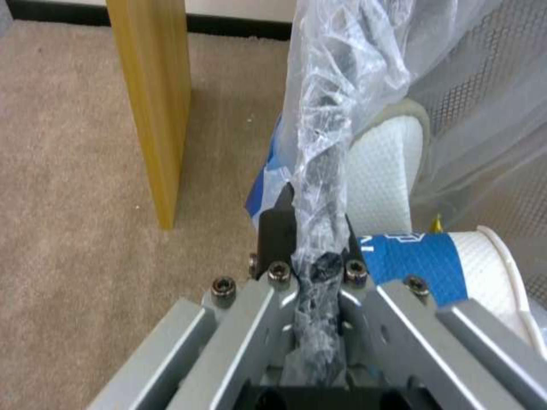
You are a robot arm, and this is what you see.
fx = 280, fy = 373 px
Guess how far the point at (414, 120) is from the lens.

172 millimeters

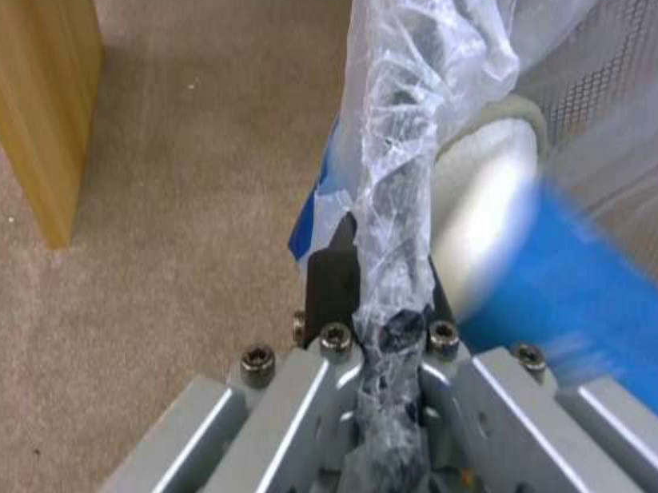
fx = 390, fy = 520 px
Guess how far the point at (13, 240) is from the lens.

522 millimeters

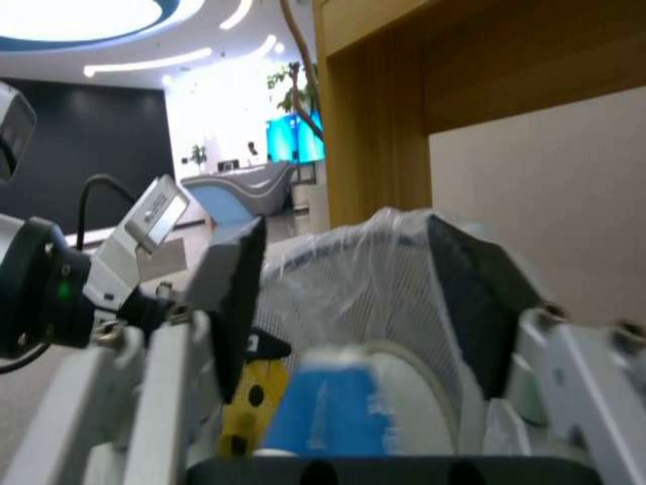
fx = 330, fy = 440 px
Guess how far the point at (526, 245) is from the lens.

979 millimeters

